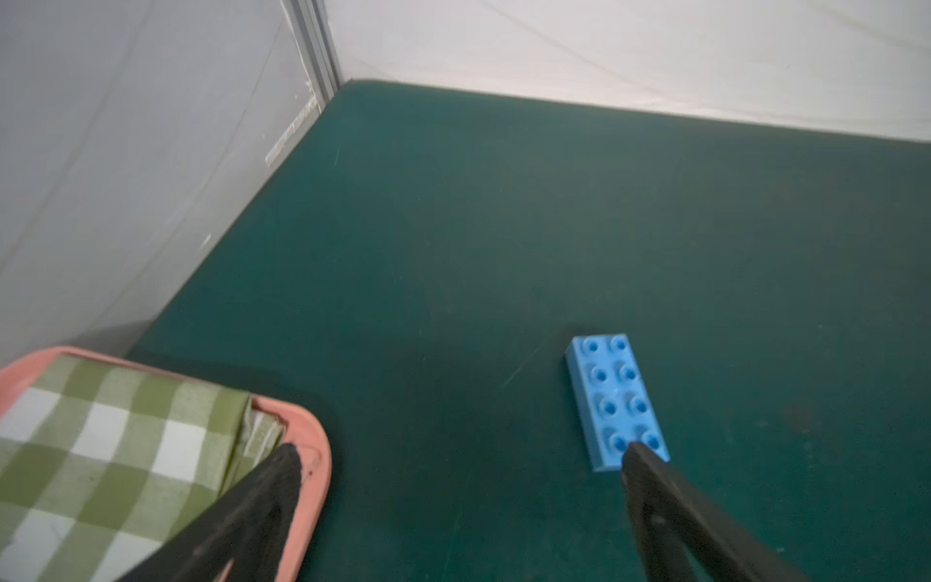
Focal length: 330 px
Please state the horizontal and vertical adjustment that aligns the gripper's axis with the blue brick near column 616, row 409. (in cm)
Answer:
right 8.0 cm / down 4.3 cm
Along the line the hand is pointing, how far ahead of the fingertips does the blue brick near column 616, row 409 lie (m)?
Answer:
about 0.061 m
